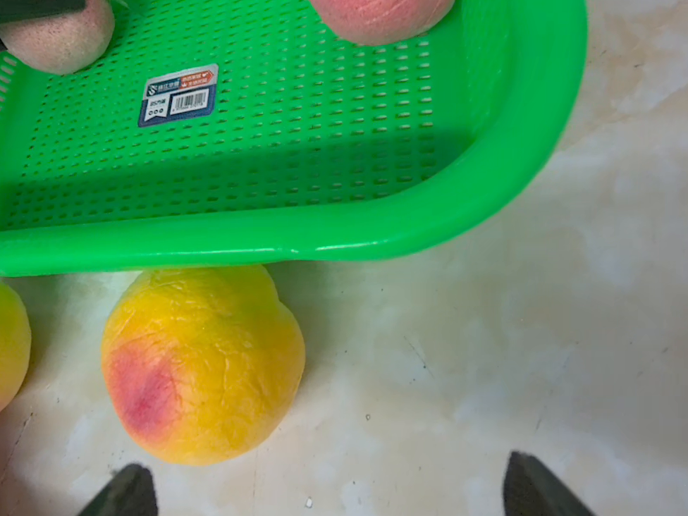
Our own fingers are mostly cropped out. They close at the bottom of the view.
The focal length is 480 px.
- fingertip line-up move for the small label seen at column 181, row 96: 9.6 centimeters to the left, 1.8 centimeters up
- forward end effector travel left to the small label seen at column 181, row 96: 24.2 centimeters
